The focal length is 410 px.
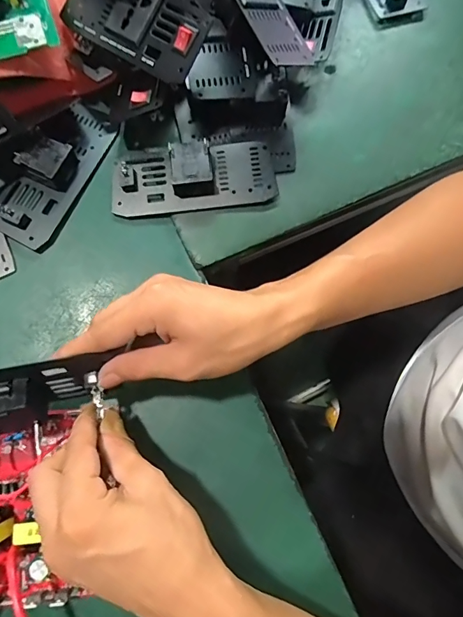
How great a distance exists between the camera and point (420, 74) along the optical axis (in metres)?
0.40

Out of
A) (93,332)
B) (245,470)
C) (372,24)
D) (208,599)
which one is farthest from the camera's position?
(372,24)

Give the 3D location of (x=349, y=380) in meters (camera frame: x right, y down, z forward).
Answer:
(0.166, 0.101, 0.582)

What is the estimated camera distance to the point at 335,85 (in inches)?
15.29

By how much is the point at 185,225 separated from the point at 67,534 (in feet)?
0.80

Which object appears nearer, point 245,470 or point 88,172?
point 245,470

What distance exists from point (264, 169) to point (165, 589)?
0.31 m

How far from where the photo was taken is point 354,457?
0.49 meters

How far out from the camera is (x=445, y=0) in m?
0.41

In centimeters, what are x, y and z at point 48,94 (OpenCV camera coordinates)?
(-16.5, -19.4, 37.3)

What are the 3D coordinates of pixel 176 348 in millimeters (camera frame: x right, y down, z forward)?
(-34, 25, 254)

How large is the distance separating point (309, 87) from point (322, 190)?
109mm

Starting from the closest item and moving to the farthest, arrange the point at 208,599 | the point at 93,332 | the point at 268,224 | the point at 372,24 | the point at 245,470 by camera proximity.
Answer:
1. the point at 208,599
2. the point at 93,332
3. the point at 245,470
4. the point at 268,224
5. the point at 372,24

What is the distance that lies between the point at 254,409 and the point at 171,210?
183 millimetres

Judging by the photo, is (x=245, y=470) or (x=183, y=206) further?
(x=183, y=206)

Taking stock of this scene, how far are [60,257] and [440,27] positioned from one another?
428 mm

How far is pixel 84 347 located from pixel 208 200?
17.0 cm

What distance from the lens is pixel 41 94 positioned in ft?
1.21

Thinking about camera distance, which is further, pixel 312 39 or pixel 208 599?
pixel 312 39

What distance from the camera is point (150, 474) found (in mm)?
247

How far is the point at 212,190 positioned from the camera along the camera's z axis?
35.6cm

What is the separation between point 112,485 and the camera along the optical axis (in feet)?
0.81

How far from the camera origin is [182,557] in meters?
0.22
